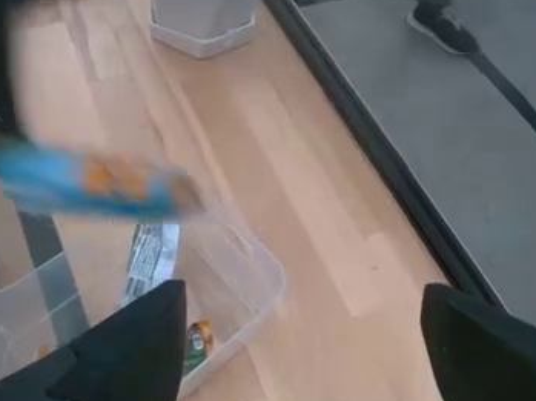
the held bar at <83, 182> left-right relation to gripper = left
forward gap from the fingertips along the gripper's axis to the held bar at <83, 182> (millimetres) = 103
